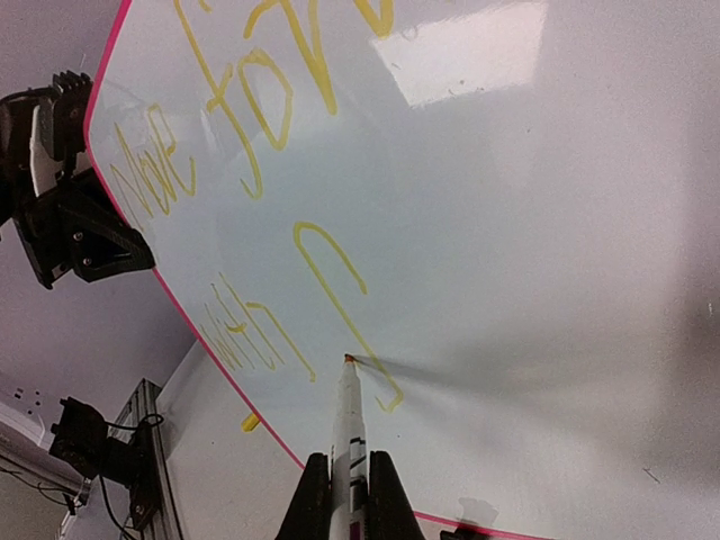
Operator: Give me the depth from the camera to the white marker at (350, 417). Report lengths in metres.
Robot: 0.113 metres
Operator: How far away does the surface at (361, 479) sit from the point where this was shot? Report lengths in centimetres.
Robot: 8.3 centimetres
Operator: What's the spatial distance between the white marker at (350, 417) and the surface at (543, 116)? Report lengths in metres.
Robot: 0.097 metres
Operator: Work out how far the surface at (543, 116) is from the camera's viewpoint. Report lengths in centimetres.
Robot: 6.5 centimetres
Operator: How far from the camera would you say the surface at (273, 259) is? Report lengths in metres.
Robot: 0.143 metres
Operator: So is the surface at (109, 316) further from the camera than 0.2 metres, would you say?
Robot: yes
